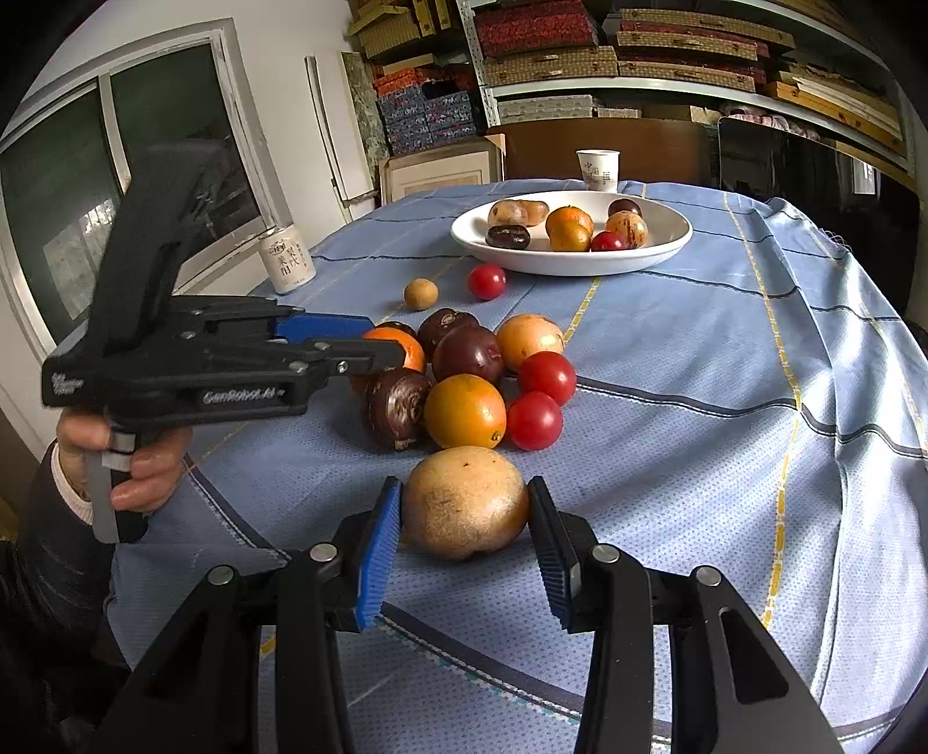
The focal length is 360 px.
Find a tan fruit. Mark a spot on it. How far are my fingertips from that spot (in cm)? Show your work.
Where the fingertips would meet: pixel (469, 494), depth ≈ 12.9 cm
Tan fruit: pixel (464, 501), depth ≈ 10.6 cm
Ahead = object depth - fingertip depth = 10.6 - 12.9 = -2.3 cm
Right of the fingertips ≈ -0.2 cm
Down from the fingertips ≈ -0.4 cm
Distance = √(ahead² + right² + down²) = √((-2.3)² + (-0.2)² + (-0.4)²) = 2.3 cm
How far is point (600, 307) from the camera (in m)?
0.25
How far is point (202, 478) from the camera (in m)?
0.17
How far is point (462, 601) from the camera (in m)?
0.11
